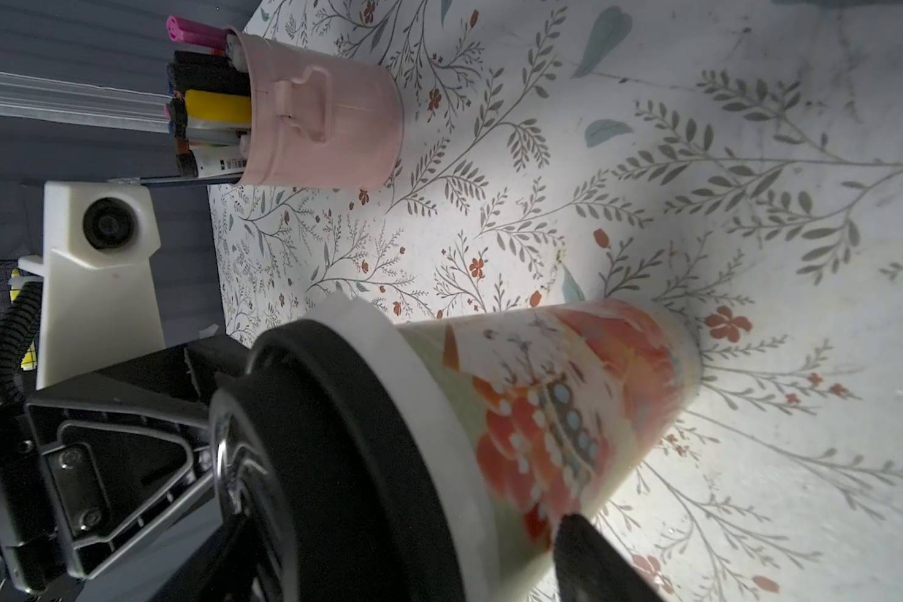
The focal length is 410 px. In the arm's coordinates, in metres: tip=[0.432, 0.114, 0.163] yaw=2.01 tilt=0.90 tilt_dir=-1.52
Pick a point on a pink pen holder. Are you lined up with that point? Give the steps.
Pink pen holder: at (327, 103)
Going straight down, the gripper lands at: (666, 383)
Offset right in the image ~ -0.197 m
Offset up in the image ~ 0.145 m
Image right, in the arm's axes = (cos(yaw), sin(yaw)) = (cos(2.01), sin(2.01)) = (-0.425, 0.905)
Image up, in the arm's axes = (-sin(yaw), cos(yaw)) = (-0.905, -0.425)
Move = offset right * image right + offset up * image up = -0.197 * (-0.425, 0.905) + 0.145 * (-0.905, -0.425) = (-0.048, -0.240) m
Goal = tip + move = (0.432, 0.114) + (-0.048, -0.240) = (0.384, -0.126) m
Distance to move = sqrt((-0.048)**2 + (-0.240)**2) = 0.245 m
Lined up (within 0.02 m)? 0.245 >= 0.02, so no
